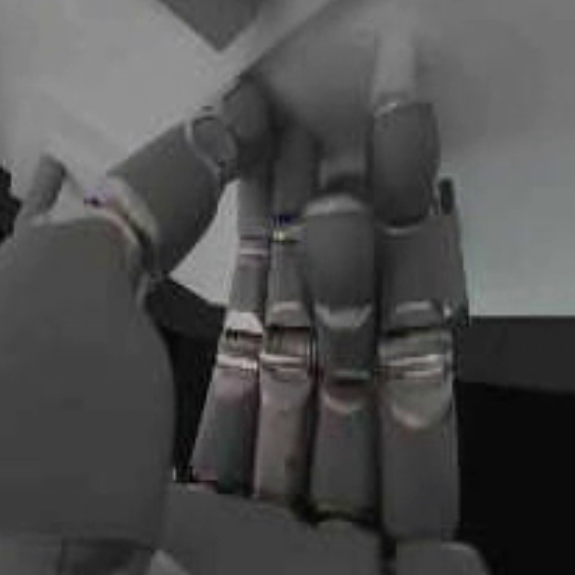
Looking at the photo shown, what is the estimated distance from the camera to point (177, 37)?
0.093 m

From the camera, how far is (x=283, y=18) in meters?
0.081

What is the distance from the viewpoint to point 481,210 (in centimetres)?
13.0

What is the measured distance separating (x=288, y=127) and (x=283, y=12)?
0.046 meters

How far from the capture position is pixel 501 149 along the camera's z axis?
10.4cm

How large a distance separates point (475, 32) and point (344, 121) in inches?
1.87

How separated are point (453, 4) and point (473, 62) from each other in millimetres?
15

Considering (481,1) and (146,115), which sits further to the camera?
(146,115)

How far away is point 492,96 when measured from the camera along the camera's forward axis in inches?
3.56

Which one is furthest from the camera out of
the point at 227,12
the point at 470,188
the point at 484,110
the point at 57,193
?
the point at 57,193

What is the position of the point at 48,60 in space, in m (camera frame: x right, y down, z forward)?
(-0.090, -0.073, 0.116)

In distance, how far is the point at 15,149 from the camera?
198 millimetres

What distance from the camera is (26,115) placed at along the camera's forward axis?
13.8cm

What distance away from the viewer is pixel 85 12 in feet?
0.296

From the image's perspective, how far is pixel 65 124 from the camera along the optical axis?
14.2 centimetres

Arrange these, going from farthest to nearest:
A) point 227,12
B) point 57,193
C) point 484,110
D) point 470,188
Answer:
point 57,193, point 470,188, point 484,110, point 227,12

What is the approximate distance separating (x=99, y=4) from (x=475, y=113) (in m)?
0.109

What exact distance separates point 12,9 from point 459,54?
0.144 meters

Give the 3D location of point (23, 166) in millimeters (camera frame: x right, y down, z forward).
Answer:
(-170, -65, 200)

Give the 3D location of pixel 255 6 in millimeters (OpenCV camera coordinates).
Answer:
(-4, -42, 64)

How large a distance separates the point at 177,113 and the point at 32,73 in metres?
0.073

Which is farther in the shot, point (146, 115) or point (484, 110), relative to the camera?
point (146, 115)

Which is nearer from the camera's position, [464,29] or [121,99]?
[464,29]
